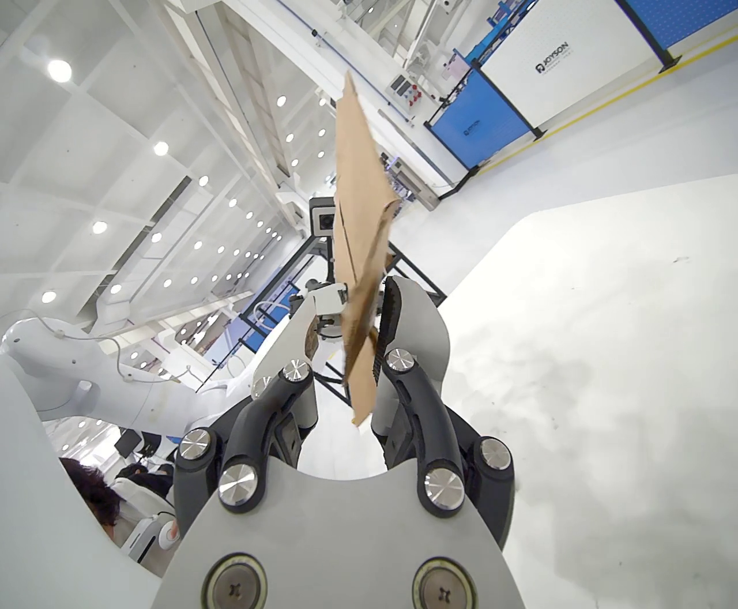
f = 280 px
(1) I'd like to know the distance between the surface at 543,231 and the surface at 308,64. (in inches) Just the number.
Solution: 131.1
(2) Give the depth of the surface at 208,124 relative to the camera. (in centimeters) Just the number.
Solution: 382.5
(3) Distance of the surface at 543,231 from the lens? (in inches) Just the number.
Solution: 20.2
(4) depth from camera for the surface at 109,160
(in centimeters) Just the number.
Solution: 304.1
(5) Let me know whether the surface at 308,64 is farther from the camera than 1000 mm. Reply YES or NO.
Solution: YES
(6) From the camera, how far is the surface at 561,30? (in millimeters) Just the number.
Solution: 2140
